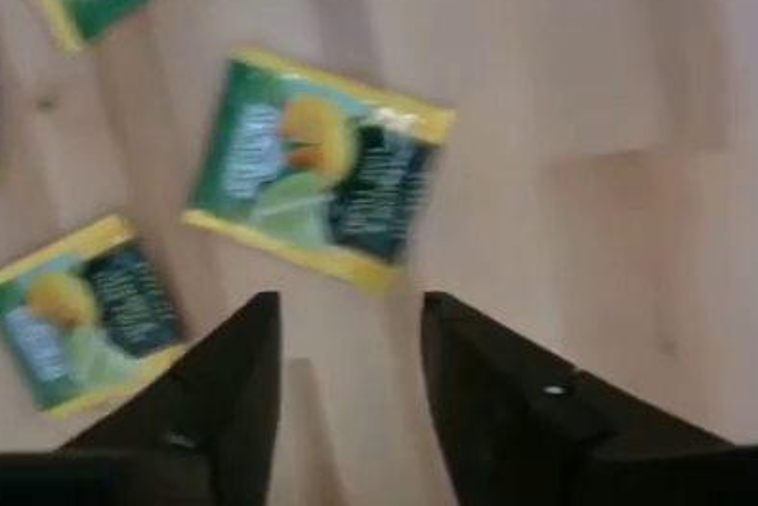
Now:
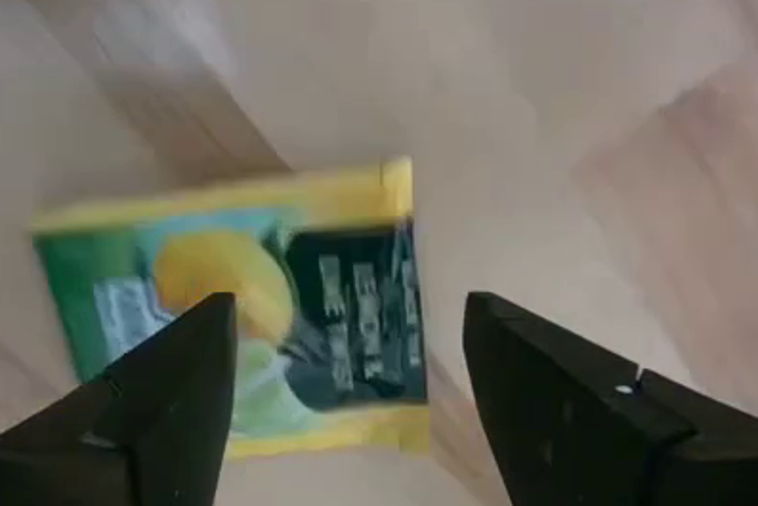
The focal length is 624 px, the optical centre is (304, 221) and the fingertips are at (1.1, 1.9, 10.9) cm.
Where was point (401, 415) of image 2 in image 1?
[375, 269]
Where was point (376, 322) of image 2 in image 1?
[392, 197]
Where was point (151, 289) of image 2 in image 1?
[280, 118]
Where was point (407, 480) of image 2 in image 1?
[367, 320]
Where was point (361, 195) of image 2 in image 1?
[413, 121]
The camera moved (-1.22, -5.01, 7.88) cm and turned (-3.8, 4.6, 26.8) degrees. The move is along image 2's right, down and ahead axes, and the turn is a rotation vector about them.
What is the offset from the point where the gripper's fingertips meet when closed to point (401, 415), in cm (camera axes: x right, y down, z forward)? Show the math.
Match in image 1: (375, 269)
Lens distortion: small
Without the rotation = (375, 269) rotated by (3.8, -4.6, -26.8) degrees = (331, 203)
Parallax in y = 203 - 415 = -212 px
Pixels from centre = 203 - 221 = -18 px
Depth = (focal length * move down - pixels from centre * move ahead) / parallax = (624 * (-5.01) - (-18) * 7.88) / (-212) = (-3126.24 - (-141.84)) / (-212) = -2984.4 / (-212) = 14.1 cm
Right of the camera = (x - centre x) * depth / focal length = (401 - 304) * 14.1 / 624 = 2.2 cm
Down from the camera = (y - centre y) * depth / focal length = (415 - 221) * 14.1 / 624 = 4.4 cm
Offset = (right, down, depth) - fingertips = (2.2, 4.4, 14.1) - (1.1, 1.9, 10.9) = (1.1, 2.5, 3.2) cm
Would the fingertips close on that exact spot? no
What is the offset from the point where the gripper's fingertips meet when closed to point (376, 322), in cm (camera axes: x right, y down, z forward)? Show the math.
Match in image 1: (392, 197)
Lens distortion: small
Without the rotation = (392, 197) rotated by (3.8, -4.6, -26.8) degrees = (314, 131)
Parallax in y = 131 - 322 = -191 px
Pixels from centre = 131 - 221 = -90 px
Depth = (focal length * move down - pixels from centre * move ahead) / parallax = (624 * (-5.01) - (-90) * 7.88) / (-191) = (-3126.24 - (-709.2)) / (-191) = -2417.04 / (-191) = 12.7 cm
Right of the camera = (x - centre x) * depth / focal length = (376 - 304) * 12.7 / 624 = 1.5 cm
Down from the camera = (y - centre y) * depth / focal length = (322 - 221) * 12.7 / 624 = 2.1 cm
Offset = (right, down, depth) - fingertips = (1.5, 2.1, 12.7) - (1.1, 1.9, 10.9) = (0.4, 0.2, 1.8) cm
Would the fingertips close on that exact spot? no
